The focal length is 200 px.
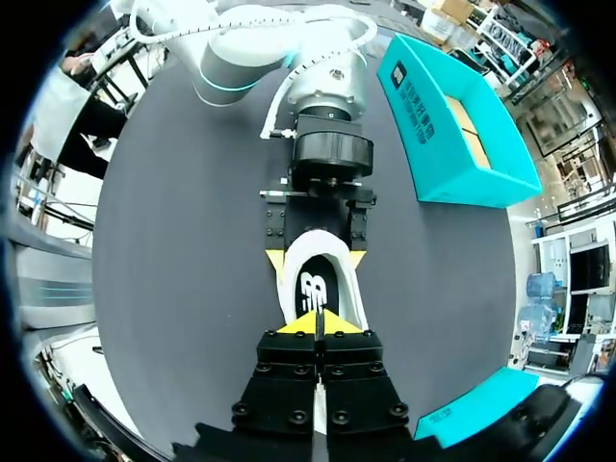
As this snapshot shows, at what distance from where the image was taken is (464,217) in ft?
1.072

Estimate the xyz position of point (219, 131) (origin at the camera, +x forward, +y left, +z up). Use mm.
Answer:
(292, 180, 188)

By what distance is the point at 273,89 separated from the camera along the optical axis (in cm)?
32.3

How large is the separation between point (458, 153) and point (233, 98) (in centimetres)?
32.4

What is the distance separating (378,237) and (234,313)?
234 mm

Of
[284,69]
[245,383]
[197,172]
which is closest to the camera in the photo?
[245,383]

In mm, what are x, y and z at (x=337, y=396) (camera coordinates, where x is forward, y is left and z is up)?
(55, -6, -56)

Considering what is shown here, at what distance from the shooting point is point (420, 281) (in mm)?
289

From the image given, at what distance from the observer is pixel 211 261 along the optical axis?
0.254 meters

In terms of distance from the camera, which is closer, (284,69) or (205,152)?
(205,152)

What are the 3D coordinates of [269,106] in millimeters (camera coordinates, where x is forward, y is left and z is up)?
(313, 98, 245)

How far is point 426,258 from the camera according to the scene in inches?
11.71

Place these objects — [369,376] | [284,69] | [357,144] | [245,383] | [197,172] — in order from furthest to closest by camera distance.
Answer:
[284,69] > [197,172] > [245,383] > [357,144] > [369,376]

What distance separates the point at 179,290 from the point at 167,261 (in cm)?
4.8

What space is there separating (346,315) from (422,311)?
15.2cm

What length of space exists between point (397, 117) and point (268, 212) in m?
0.326

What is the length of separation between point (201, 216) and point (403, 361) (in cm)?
38.7

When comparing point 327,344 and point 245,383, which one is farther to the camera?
point 245,383

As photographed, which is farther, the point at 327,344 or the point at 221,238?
the point at 221,238

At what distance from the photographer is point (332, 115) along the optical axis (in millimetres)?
185

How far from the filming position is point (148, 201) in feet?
0.828

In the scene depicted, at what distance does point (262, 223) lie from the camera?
27.3cm

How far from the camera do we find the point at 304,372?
6.6 cm
